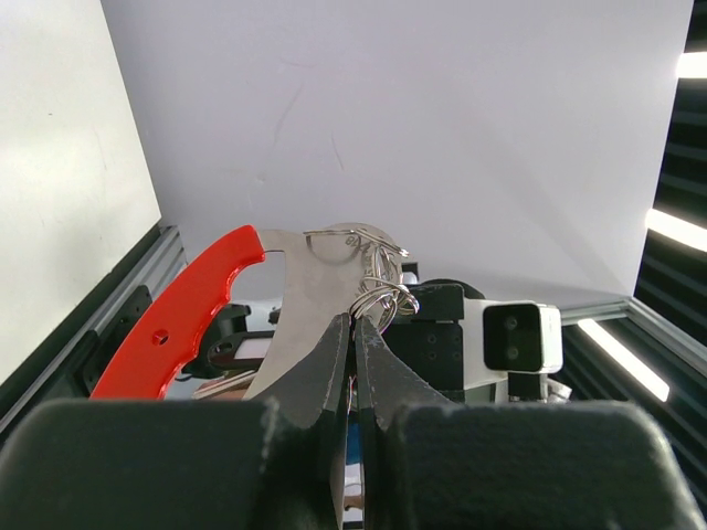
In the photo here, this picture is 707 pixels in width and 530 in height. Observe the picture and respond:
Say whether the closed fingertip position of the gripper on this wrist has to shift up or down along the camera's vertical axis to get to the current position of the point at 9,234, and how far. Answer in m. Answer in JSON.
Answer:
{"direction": "up", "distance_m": 0.048}

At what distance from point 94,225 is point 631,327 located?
1051mm

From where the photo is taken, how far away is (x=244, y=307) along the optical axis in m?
0.52

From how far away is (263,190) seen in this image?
0.76 meters

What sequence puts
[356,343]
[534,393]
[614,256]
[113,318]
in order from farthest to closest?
[614,256] → [113,318] → [534,393] → [356,343]

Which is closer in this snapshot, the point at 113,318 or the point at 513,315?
the point at 513,315

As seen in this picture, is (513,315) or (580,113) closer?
(513,315)

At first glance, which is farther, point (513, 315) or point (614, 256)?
point (614, 256)

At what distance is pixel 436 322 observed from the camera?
0.26 metres

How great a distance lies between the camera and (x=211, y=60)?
66.7cm

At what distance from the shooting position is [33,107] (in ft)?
1.34

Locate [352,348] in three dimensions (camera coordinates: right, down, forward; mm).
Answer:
(-1, 21, 118)

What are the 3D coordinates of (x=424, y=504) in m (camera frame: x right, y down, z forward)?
(0.005, 0.016, 0.030)

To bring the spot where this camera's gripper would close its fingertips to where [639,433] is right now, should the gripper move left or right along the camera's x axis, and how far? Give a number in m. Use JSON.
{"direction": "right", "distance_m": 0.023}

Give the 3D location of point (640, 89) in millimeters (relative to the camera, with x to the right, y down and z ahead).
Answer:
(505, -323, 760)

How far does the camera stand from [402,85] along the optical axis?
2.334 feet

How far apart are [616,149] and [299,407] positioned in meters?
0.92

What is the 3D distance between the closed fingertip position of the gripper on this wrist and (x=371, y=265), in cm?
3.3

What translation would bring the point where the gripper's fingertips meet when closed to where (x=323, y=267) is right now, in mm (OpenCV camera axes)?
(-12, -19, 28)

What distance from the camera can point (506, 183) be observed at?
806 mm

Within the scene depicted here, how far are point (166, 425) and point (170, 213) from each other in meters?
0.79

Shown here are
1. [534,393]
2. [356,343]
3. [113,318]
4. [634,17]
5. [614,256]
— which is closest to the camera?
[356,343]

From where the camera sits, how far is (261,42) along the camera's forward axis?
666mm

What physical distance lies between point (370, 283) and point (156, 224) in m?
0.64

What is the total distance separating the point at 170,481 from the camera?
0.100 ft

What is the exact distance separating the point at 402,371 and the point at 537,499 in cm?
6.3

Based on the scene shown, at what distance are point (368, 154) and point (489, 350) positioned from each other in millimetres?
545
